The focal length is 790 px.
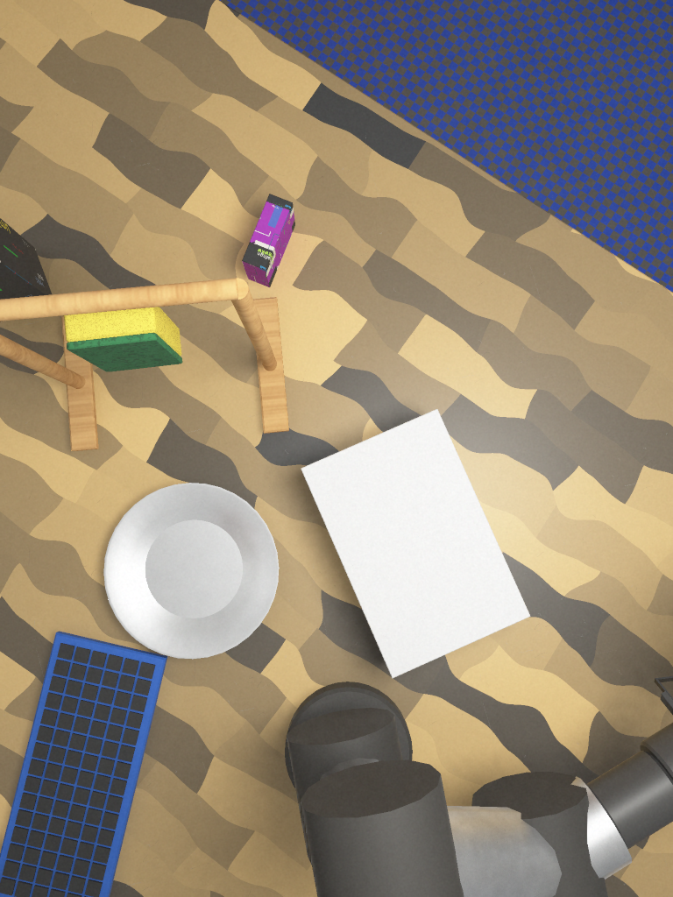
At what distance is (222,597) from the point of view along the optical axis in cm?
91.8

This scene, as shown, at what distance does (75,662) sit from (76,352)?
0.439m

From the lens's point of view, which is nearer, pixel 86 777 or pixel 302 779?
pixel 302 779

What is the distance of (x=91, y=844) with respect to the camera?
88.8cm

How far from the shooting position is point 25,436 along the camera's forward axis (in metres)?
0.932

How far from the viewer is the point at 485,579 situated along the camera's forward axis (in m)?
0.841

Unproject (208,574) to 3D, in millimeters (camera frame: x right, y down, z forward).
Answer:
(-150, 147, 920)

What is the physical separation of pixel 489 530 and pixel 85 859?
585 mm

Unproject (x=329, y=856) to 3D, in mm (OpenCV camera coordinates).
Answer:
(-5, 291, 562)

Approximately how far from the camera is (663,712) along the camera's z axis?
91.8 centimetres

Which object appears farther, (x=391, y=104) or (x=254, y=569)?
(x=391, y=104)

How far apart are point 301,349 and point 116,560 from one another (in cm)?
32.7

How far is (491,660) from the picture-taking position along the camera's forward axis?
92.0cm

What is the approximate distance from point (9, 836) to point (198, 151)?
827 mm

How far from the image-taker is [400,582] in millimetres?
839

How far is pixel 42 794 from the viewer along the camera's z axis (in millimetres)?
892

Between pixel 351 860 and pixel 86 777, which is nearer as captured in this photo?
pixel 351 860
